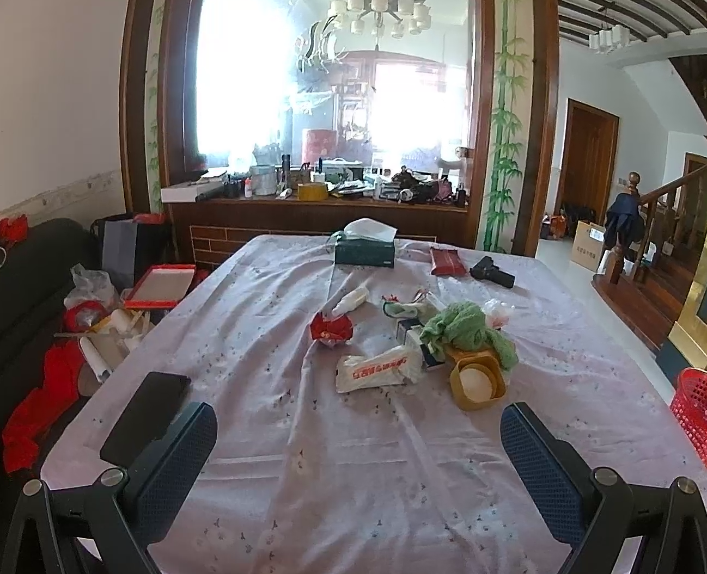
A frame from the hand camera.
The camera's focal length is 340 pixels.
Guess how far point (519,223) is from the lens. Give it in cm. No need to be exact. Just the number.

122

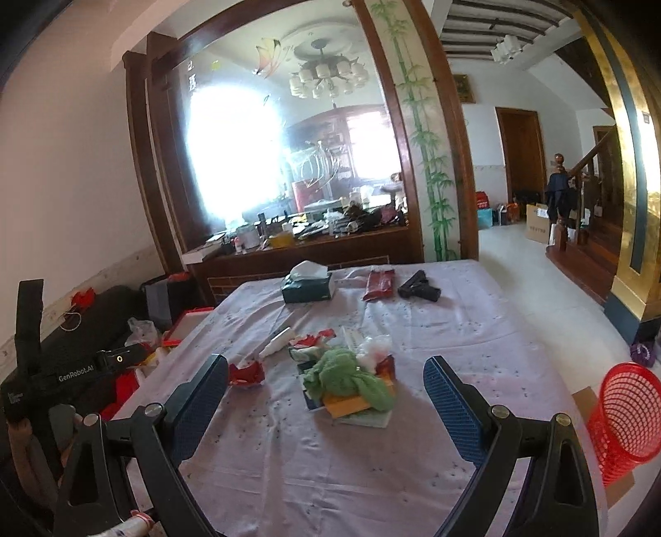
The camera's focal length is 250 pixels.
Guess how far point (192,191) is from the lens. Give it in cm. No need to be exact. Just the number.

133

